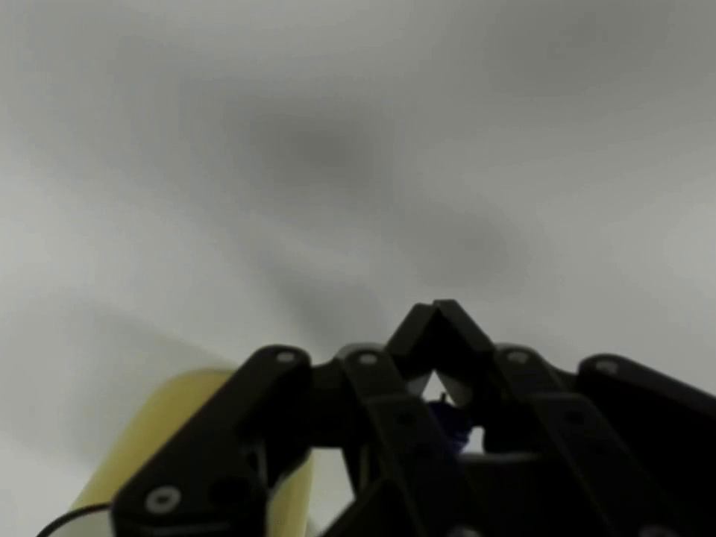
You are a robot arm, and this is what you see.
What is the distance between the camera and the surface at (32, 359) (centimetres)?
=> About 25.1 centimetres.
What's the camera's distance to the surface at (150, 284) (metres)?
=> It's 0.234 metres away.
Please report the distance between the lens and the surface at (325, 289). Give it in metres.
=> About 0.231 metres.
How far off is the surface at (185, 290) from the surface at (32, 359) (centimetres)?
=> Best guess: 8.7 centimetres.
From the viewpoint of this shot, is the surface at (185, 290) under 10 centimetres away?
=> No
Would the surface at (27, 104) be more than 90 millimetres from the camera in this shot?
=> Yes
